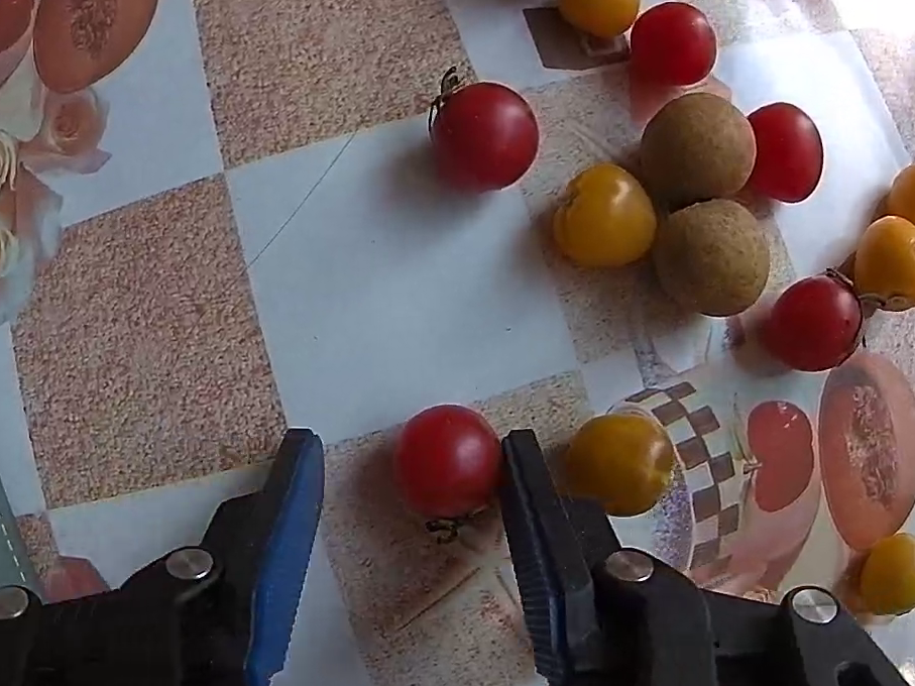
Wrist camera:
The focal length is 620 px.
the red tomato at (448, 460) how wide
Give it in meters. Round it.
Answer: 0.02m or so.
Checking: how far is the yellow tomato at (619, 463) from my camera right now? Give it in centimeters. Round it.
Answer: Depth: 11cm.
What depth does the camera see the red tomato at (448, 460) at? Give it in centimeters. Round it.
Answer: Depth: 11cm.
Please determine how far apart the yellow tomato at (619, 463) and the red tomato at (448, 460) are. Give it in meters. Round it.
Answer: About 0.03m apart.
